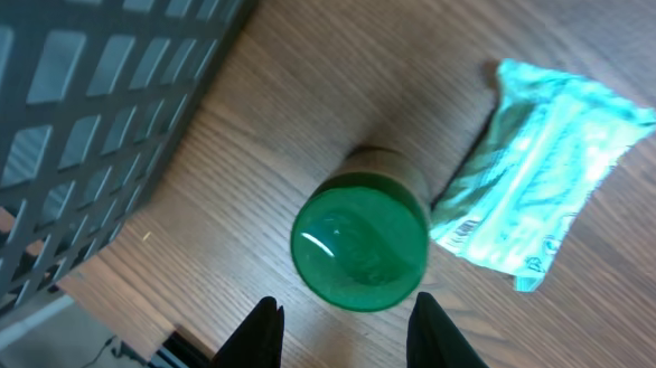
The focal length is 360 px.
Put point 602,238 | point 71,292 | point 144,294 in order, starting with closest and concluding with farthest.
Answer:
point 602,238 → point 144,294 → point 71,292

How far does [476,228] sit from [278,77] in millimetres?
158

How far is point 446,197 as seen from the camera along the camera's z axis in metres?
0.227

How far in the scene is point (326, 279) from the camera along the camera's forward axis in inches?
7.00

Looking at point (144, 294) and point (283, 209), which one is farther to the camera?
point (144, 294)

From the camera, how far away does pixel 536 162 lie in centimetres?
19.0

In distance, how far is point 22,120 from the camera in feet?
0.367

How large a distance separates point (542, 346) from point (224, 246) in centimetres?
24.7

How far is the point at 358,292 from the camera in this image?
17.5cm

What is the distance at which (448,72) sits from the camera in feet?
0.708

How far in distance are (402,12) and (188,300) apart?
28.8cm

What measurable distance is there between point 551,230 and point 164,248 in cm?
29.2

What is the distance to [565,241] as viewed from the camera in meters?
0.224

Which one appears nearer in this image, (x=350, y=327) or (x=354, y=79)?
(x=354, y=79)

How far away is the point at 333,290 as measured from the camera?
178mm

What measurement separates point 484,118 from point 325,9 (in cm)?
11.7

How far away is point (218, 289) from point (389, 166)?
198mm

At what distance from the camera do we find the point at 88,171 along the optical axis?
167mm

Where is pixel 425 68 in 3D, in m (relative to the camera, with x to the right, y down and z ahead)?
(0.059, -0.069, 0.218)

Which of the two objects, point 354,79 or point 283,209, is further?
point 283,209

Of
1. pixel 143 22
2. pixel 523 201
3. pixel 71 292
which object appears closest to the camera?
pixel 143 22

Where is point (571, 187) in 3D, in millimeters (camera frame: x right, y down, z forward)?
(128, 2, 188)

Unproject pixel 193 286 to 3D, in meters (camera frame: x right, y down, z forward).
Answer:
(-0.118, 0.091, 0.319)
